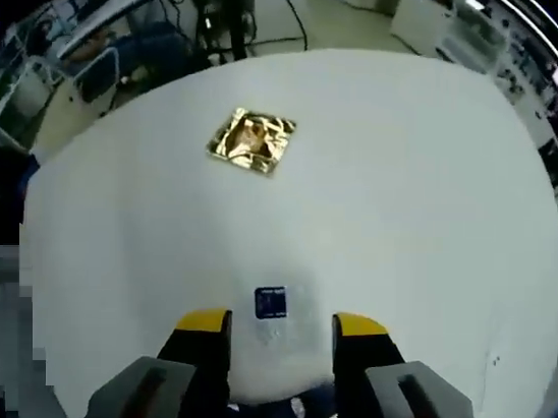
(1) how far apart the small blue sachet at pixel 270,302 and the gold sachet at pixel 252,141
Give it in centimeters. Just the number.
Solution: 13.0
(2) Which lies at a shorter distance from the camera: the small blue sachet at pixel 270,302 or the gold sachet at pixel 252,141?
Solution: small blue sachet
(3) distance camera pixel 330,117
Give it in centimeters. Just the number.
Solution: 19.3
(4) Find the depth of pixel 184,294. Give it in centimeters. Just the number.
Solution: 13.9
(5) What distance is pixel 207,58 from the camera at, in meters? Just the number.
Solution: 1.056
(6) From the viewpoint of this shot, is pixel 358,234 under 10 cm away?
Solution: nope
